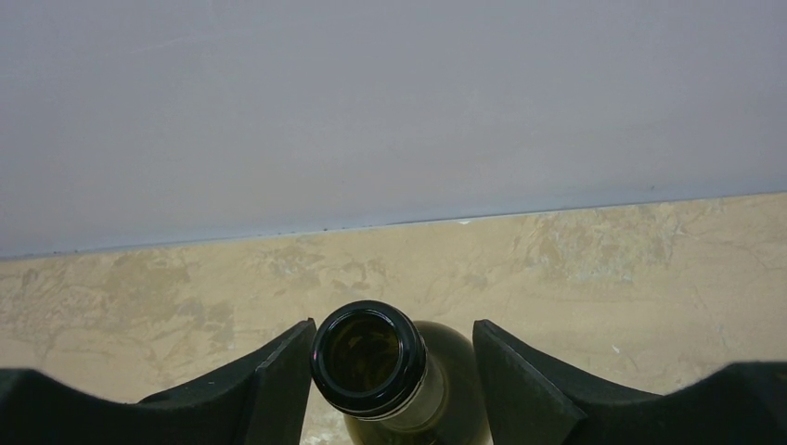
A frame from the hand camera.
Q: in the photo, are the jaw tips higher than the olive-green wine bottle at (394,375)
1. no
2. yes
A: 2.
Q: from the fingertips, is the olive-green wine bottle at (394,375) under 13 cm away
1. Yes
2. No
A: 1.
